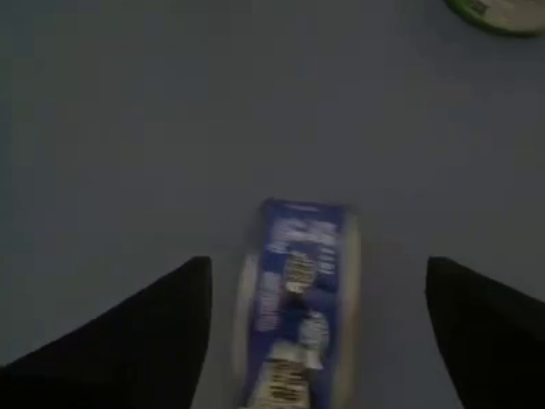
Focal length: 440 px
Can you estimate how far point [226, 267] is from point [91, 77]? Use cm. Roughly is fine.
Answer: 13 cm
Quick one: depth of point [504, 142]? Use cm. Roughly is fine.
Answer: 22 cm
Camera distance of point [376, 282]? Use cm. Roughly is fine.
Answer: 21 cm
From this vantage point, how far off is point [226, 267]? Use cm. Roughly is fine.
Answer: 22 cm
Please compute the straight-line distance between point [417, 107] and point [273, 109]. Use cm. Roughly is fine.
Answer: 8 cm
For this image, determine the depth of point [91, 77]. Use cm. Roughly is fine.
Answer: 24 cm
How far does the camera sit from point [417, 107]? Use cm. Roughly is fine.
Answer: 23 cm
What is the true 3D distance from point [425, 32] to point [376, 282]? Use cm. Roughly is fine.
Answer: 14 cm
